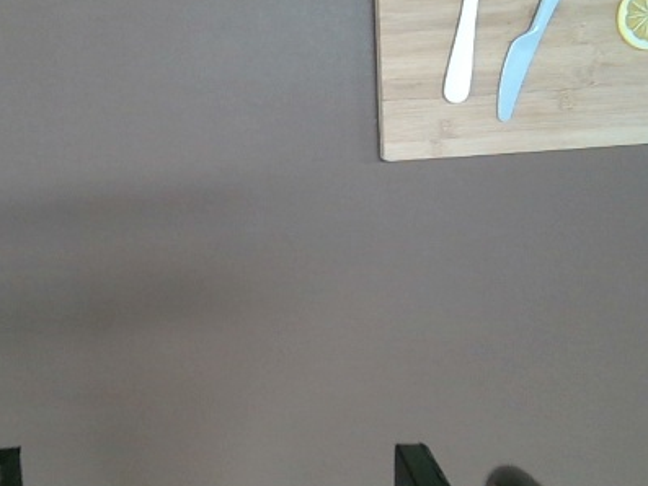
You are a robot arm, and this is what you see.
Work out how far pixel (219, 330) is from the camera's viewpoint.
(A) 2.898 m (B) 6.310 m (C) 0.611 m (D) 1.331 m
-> C
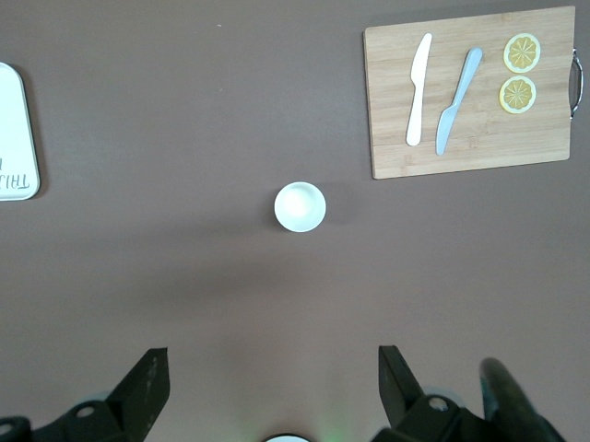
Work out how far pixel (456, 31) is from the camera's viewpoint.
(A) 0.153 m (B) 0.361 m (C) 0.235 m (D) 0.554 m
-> D
